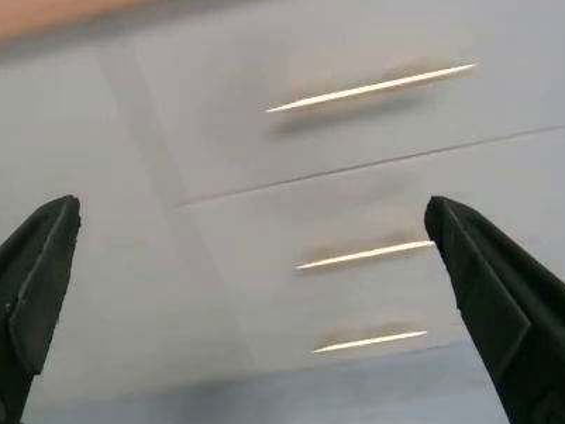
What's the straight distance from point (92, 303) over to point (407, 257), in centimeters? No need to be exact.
Just about 38 centimeters.
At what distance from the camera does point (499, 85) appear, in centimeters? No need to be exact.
Estimated at 42 centimeters.
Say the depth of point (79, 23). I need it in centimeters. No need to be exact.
Estimated at 32 centimeters.
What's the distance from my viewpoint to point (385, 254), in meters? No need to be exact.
Around 0.54 meters.
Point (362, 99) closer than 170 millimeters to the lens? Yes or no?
no
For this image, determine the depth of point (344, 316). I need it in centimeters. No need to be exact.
About 62 centimeters from the camera.
